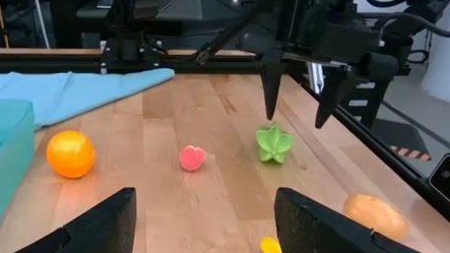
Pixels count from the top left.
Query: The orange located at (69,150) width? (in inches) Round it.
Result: About 2 inches.
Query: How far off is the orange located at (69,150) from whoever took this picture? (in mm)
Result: 372 millimetres or so.
